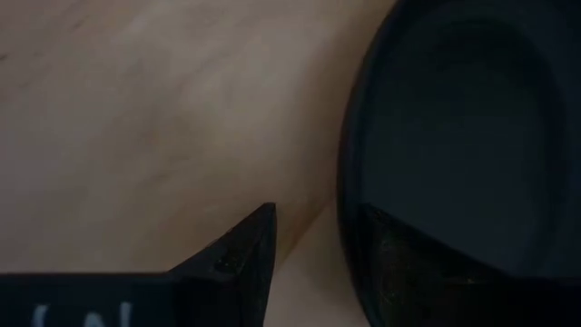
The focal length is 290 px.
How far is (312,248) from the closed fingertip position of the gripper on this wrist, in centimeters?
2.0

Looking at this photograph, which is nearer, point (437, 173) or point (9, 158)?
point (9, 158)

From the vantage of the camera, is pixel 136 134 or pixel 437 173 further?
pixel 437 173

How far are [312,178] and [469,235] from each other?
8.8cm

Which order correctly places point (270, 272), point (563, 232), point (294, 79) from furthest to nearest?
point (563, 232) → point (294, 79) → point (270, 272)

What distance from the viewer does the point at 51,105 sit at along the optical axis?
8.5 cm

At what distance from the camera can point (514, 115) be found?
0.15 meters

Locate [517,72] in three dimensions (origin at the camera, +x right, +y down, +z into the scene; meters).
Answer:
(0.116, -0.049, 0.150)

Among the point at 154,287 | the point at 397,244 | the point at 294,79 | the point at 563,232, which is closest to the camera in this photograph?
the point at 154,287

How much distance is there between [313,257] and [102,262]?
7.6 centimetres

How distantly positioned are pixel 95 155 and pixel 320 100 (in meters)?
0.08

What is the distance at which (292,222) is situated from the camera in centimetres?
11.8

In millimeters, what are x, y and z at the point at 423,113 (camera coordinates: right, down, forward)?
(59, -24, 132)

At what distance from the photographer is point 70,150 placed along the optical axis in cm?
8.8

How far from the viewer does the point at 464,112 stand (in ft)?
0.46

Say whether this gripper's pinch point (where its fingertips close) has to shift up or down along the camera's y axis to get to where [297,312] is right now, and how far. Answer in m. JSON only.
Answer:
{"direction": "down", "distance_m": 0.044}

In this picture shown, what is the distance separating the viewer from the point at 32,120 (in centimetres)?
8.4

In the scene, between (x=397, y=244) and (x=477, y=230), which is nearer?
(x=397, y=244)

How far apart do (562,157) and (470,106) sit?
0.07 meters

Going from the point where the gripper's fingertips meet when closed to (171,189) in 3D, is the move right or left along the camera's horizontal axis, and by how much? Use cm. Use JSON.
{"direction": "left", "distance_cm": 5.2}

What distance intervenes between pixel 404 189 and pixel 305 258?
53mm

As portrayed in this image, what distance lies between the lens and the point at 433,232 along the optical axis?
0.13 m

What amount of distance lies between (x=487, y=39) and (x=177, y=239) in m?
0.17

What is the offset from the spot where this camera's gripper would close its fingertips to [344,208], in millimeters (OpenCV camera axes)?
(11, -2, 9)

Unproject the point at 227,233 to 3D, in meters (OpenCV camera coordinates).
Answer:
(-0.017, 0.018, 0.078)

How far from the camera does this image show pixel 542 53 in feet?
0.49

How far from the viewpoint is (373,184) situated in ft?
0.41
